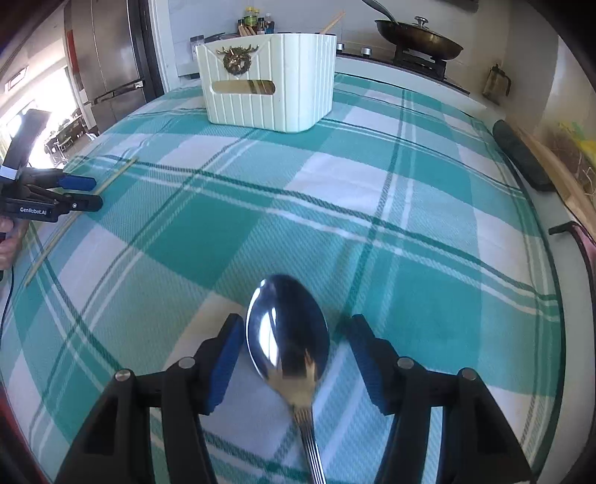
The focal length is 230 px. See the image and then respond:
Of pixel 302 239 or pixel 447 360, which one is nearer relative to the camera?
pixel 447 360

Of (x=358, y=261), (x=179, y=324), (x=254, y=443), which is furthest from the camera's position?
(x=358, y=261)

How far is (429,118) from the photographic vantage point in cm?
31.1

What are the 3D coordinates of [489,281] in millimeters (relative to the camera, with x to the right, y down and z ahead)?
(154, 18, 131)

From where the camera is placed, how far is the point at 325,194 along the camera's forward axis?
17.9cm

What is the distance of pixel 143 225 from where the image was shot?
0.539ft

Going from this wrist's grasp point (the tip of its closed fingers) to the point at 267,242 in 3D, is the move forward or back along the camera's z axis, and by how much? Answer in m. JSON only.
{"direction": "forward", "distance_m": 0.024}

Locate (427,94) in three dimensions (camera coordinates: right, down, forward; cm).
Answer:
(33.2, -40.6, 38.8)

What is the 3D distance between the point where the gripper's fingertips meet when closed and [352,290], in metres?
0.038

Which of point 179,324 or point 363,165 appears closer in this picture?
point 179,324

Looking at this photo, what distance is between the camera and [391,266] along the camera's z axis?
5.58 inches

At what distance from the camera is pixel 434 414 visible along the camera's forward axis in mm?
87

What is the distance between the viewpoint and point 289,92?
0.197 m

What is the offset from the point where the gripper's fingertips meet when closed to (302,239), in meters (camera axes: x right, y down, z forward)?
(0.004, -0.048, 0.025)

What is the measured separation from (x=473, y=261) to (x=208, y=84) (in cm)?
34.7

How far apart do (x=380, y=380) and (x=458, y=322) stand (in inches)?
3.50

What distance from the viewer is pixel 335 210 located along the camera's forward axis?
16.9 centimetres

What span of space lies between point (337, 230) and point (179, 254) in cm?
11.3

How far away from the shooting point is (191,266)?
0.467ft

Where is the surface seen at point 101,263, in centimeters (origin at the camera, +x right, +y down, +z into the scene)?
(-16.3, 0.5, 14.3)

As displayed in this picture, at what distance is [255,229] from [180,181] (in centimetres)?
10.6

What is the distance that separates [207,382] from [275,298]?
53mm

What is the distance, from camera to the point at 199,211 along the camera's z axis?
0.171 meters

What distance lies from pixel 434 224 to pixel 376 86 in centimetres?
45.4

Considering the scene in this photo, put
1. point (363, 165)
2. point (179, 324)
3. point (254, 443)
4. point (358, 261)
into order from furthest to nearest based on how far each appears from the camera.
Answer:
point (363, 165)
point (358, 261)
point (179, 324)
point (254, 443)

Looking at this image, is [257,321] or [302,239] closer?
[257,321]

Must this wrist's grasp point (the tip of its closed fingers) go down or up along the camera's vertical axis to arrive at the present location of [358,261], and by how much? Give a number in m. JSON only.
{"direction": "up", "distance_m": 0.034}
